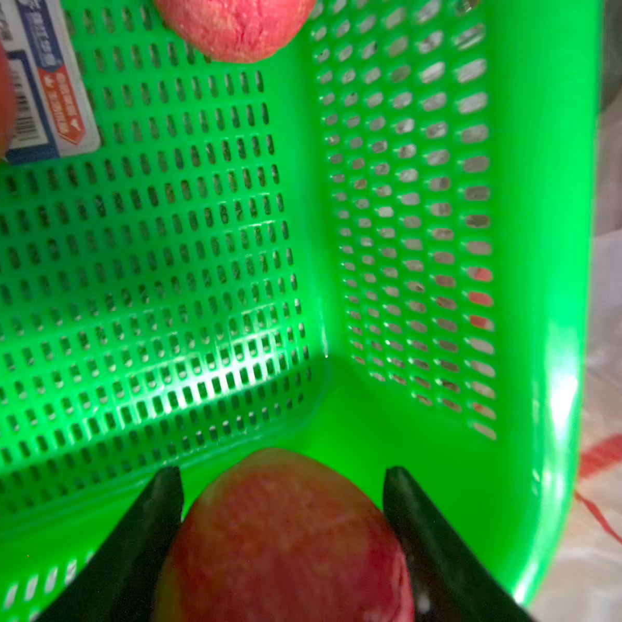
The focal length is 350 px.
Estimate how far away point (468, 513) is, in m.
0.123
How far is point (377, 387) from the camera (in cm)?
16.3
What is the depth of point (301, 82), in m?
0.146
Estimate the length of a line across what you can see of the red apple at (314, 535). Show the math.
Actual span: about 4.9 cm
Opposite edges: (177, 535), (395, 535)
Span in pixels = 395 - 177 = 218 px
